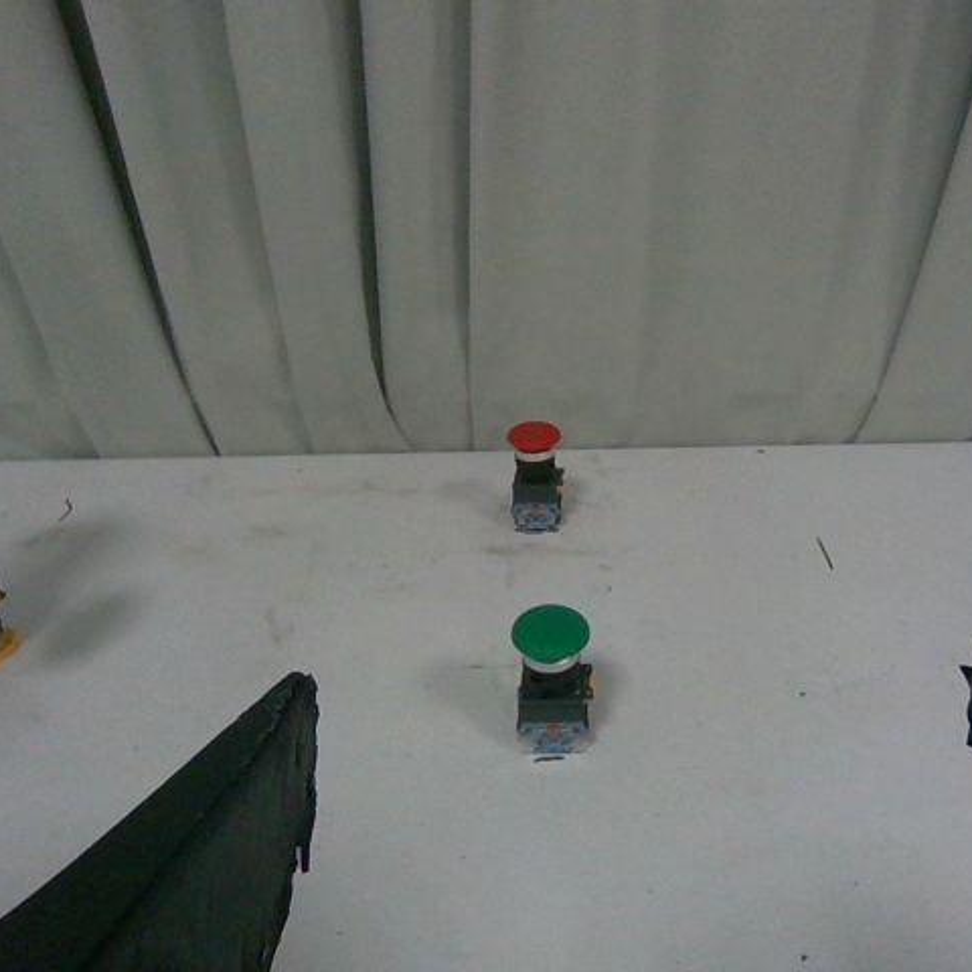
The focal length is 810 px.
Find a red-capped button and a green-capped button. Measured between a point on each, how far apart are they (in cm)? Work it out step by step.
Red-capped button: at (531, 436), depth ≈ 57.7 cm
Green-capped button: at (549, 632), depth ≈ 39.1 cm
Difference across the image ≈ 11.0 cm
Depth difference = 57.7 − 39.1 = 18.6 cm
Distance = √(difference across the image² + depth difference²) = √(11.0² + 18.6²) = 21.6 cm
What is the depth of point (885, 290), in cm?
61.5
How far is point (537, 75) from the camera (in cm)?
52.7
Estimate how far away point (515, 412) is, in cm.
68.8
